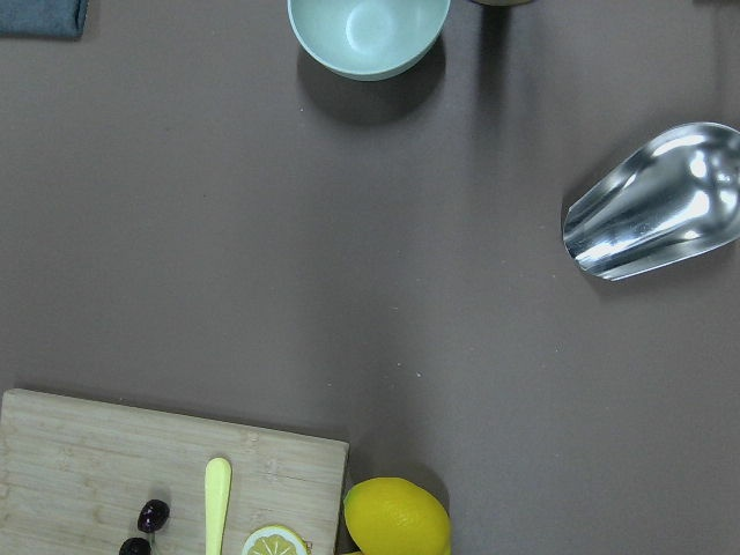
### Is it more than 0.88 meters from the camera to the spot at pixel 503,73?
no

